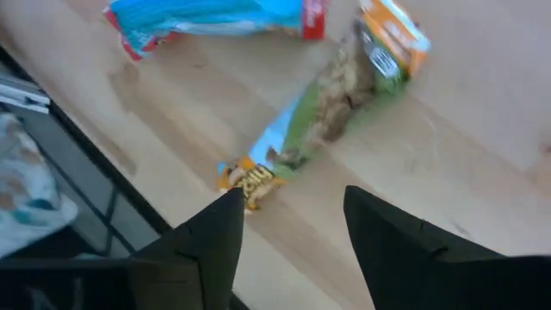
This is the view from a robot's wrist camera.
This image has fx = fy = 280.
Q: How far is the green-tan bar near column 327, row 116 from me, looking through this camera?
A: Close to 0.124 m.
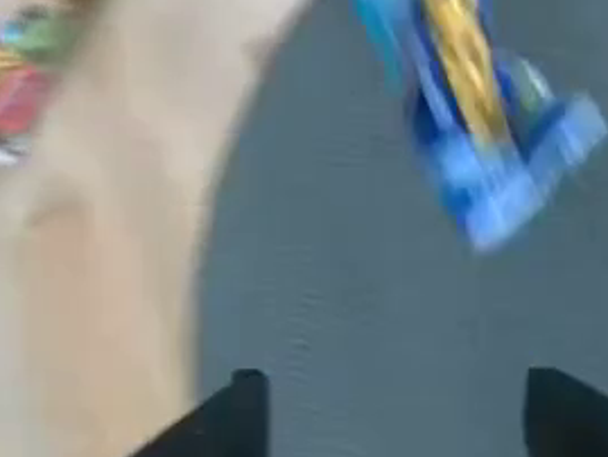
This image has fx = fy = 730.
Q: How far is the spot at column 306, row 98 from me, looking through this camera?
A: Close to 0.272 m.
